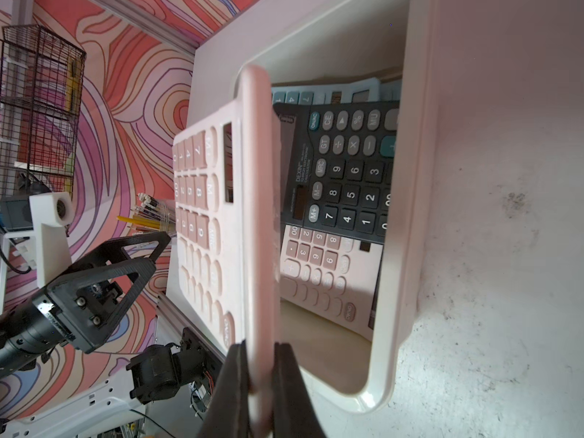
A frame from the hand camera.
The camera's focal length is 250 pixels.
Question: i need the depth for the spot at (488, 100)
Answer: Approximately 25.9 centimeters

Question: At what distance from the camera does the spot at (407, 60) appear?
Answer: Approximately 16.5 centimeters

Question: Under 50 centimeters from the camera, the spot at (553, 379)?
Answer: Yes

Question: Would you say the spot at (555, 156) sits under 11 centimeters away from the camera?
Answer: No

